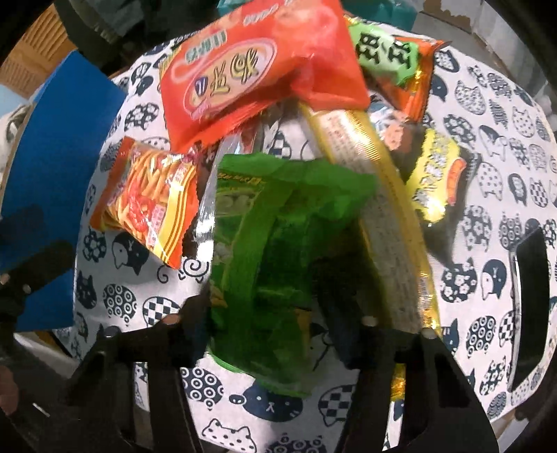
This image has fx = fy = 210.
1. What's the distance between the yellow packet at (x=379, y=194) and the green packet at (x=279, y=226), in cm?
My estimate is 5.1 cm.
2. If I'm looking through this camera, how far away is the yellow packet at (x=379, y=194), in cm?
Roughly 8.9 cm from the viewpoint.
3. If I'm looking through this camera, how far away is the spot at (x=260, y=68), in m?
0.083 m or so.
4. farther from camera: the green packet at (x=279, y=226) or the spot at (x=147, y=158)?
It would be the spot at (x=147, y=158).
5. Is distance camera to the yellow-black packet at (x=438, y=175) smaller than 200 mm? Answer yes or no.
yes
